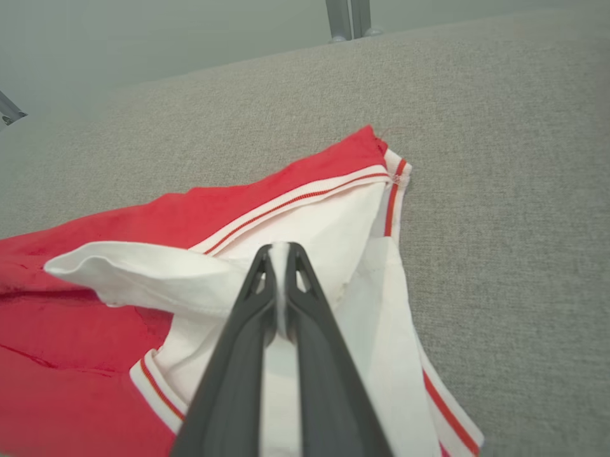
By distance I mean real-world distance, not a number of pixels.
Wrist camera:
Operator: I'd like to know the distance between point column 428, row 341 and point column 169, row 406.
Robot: ~12.5 centimetres.
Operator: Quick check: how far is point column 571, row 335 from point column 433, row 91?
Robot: ~18.0 centimetres.
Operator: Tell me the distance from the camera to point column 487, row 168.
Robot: ~19.4 centimetres.
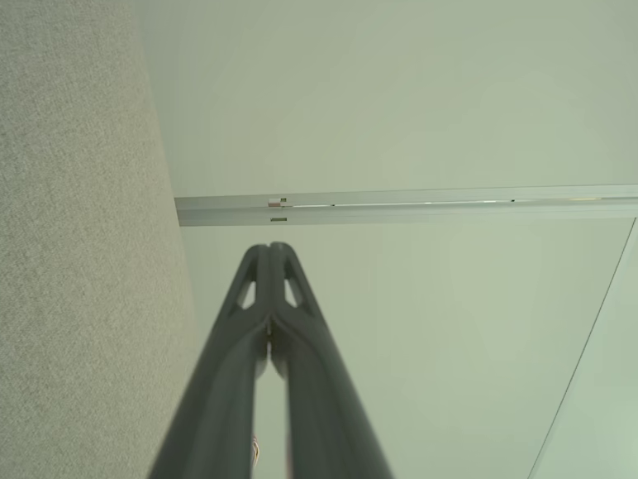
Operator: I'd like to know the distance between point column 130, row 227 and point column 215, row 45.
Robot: ~46.3 centimetres.
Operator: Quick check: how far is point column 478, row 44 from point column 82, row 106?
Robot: ~65.0 centimetres.
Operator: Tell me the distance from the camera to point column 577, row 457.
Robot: ~133.4 centimetres.
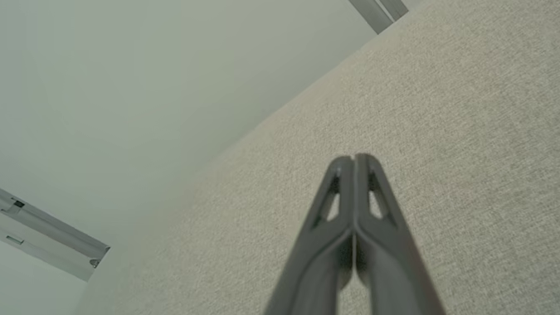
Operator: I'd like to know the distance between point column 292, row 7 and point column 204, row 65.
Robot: ~21.7 centimetres.
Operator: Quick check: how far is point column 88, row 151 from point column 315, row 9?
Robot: ~62.8 centimetres.
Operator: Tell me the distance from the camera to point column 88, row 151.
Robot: ~101.5 centimetres.
